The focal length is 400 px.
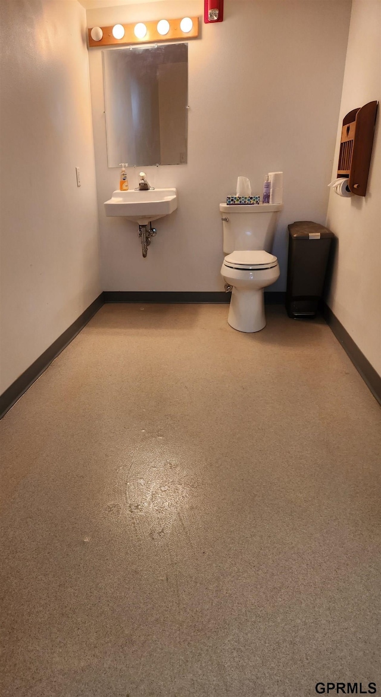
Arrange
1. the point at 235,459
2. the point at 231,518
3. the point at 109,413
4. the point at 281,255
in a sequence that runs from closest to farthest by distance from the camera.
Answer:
the point at 231,518, the point at 235,459, the point at 109,413, the point at 281,255

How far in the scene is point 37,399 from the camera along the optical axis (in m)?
2.07

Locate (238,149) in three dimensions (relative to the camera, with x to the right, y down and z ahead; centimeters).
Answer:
(35, -146, 298)

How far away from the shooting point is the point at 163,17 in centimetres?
277

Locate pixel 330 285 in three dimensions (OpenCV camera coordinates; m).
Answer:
(1.02, -0.46, 2.96)

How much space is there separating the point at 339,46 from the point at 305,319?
1.83m

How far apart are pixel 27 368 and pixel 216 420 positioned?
3.45ft

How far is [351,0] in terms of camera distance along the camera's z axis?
103 inches

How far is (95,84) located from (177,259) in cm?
138

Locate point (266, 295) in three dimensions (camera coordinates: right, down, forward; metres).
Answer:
(0.63, -0.44, 3.35)

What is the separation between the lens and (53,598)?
1108 mm

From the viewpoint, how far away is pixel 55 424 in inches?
73.6

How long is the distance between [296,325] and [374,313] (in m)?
0.90

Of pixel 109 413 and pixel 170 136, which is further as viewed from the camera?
pixel 170 136

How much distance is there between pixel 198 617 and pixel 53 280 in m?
1.97

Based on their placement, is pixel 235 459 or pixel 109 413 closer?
pixel 235 459

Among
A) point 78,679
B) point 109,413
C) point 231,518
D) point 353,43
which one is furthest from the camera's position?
point 353,43

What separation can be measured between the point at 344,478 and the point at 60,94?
2.62m

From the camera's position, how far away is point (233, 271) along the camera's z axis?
265cm

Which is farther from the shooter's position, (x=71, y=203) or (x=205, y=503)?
(x=71, y=203)

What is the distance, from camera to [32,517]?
1.37 m

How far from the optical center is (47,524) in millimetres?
1342

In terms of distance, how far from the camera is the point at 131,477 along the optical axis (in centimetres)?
154
